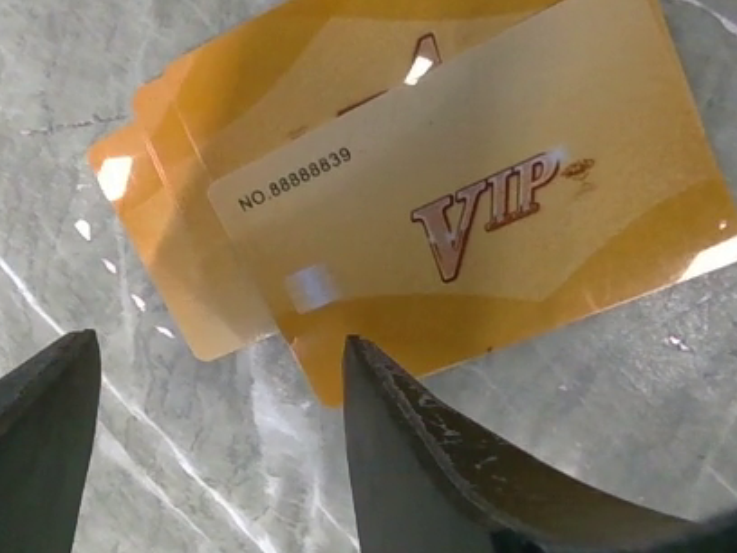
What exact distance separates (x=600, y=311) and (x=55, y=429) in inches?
4.04

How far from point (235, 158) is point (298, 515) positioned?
85 millimetres

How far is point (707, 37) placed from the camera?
14.0 centimetres

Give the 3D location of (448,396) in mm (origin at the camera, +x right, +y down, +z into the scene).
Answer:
(16, 25, 167)

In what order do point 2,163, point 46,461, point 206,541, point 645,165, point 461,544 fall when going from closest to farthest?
point 461,544 < point 46,461 < point 645,165 < point 2,163 < point 206,541

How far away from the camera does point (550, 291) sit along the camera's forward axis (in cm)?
15.2

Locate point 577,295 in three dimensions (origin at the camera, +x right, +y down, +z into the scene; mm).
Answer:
(38, 3, 152)

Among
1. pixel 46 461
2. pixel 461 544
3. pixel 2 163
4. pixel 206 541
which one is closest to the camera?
pixel 461 544

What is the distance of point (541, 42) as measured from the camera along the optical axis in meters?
0.139

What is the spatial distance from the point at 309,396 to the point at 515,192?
0.063 m

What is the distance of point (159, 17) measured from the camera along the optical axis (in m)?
0.150

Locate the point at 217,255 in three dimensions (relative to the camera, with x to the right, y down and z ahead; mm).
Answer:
(-32, -4, 160)

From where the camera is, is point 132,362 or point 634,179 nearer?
point 634,179

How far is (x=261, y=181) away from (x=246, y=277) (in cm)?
2.1

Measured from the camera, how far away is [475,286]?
0.505 ft

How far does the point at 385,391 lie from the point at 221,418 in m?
0.076

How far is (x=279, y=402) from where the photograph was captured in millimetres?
174

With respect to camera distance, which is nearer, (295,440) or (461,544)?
(461,544)

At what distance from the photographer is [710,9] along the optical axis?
138 millimetres

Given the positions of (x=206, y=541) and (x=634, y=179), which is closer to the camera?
(x=634, y=179)

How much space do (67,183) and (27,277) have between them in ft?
0.086

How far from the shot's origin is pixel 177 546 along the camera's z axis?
0.191m

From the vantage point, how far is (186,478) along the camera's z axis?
0.185 m
